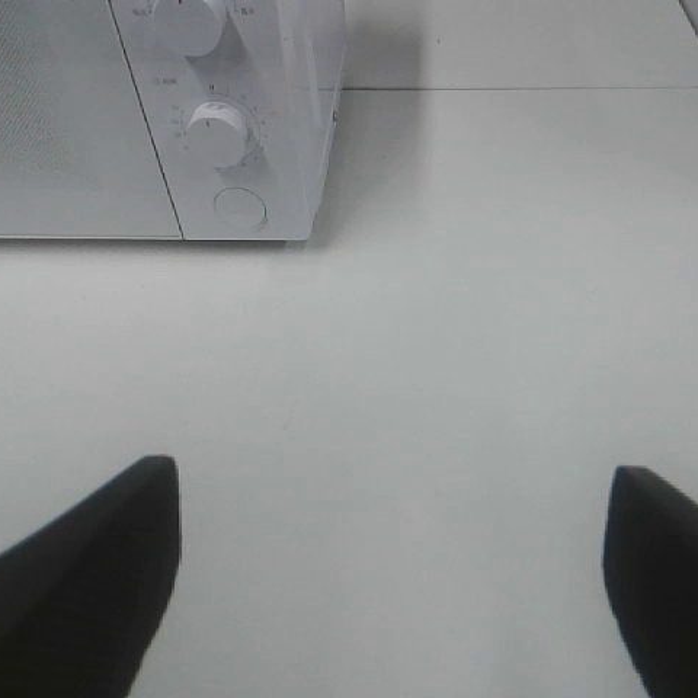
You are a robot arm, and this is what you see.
Looking through the camera, the round button at (188,25) is about 39.2cm away.
Measured against the claw, the round button at (188,25) lies left.
Centering the claw on the microwave at (140,119) means moving it 15.7cm left and 3.4cm up.
The microwave at (140,119) sits 45.2cm from the camera.
The gripper's vertical error to the round button at (188,25), expressed in its own frame, is 8.7cm up.
